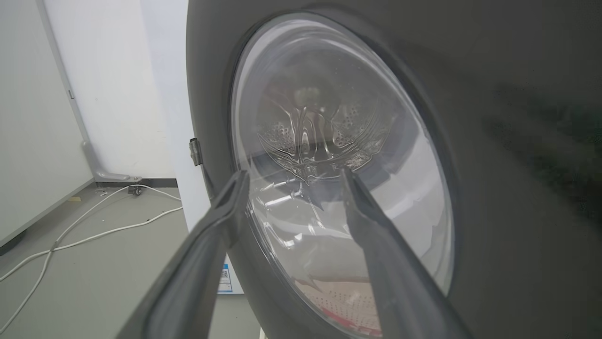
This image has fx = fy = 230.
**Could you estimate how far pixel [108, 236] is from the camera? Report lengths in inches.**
The camera is 33.4 in from pixel [108, 236].

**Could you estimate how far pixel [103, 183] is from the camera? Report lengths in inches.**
The camera is 43.9 in from pixel [103, 183].

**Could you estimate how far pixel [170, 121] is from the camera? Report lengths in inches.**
The camera is 16.0 in from pixel [170, 121].

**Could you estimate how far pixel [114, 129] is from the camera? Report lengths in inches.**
The camera is 40.0 in from pixel [114, 129].

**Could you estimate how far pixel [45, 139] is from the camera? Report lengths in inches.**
The camera is 33.3 in from pixel [45, 139].

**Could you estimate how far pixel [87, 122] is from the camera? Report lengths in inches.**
The camera is 39.4 in from pixel [87, 122].

